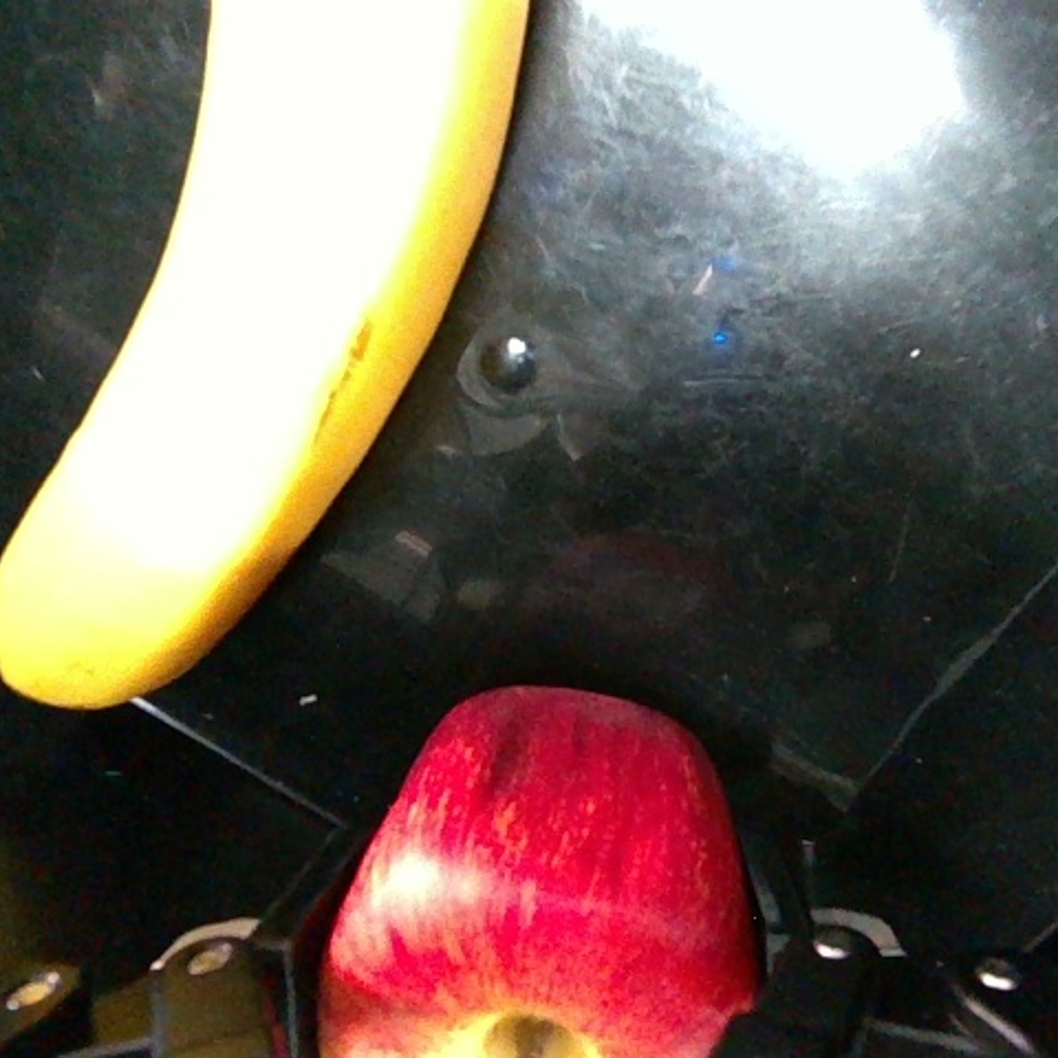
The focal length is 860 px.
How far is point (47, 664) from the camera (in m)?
0.14
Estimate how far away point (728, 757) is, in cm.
17.0
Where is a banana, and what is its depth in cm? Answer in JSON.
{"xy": [272, 331], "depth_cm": 11.4}
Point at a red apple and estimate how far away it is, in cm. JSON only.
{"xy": [534, 882], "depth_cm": 10.8}
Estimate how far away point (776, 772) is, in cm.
17.0
